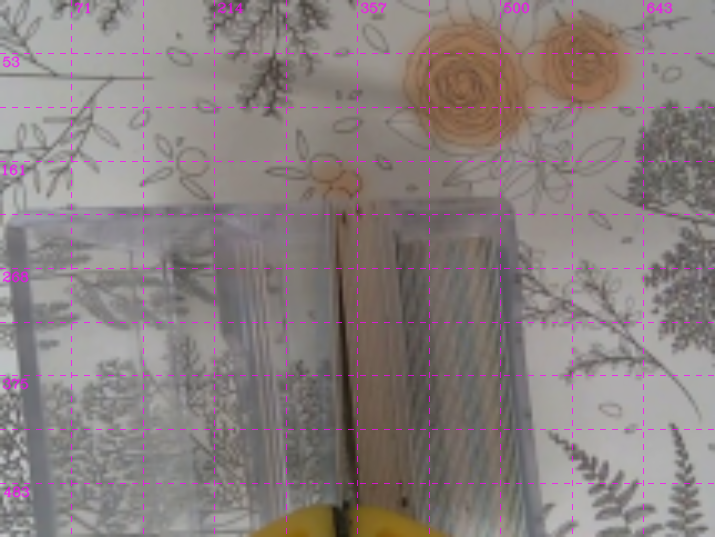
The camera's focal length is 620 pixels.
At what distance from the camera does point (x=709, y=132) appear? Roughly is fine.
0.21 meters.
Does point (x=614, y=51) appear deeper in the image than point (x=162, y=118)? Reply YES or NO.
YES.
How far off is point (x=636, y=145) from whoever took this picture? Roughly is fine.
0.21 meters.
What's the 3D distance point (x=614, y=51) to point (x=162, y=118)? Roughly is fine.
0.15 meters.
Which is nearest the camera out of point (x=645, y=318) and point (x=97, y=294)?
Point (x=97, y=294).
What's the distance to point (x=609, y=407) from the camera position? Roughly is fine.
0.19 meters.
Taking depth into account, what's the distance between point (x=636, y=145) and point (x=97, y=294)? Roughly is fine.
0.17 meters.
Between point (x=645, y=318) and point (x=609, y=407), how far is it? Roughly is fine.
0.03 meters.
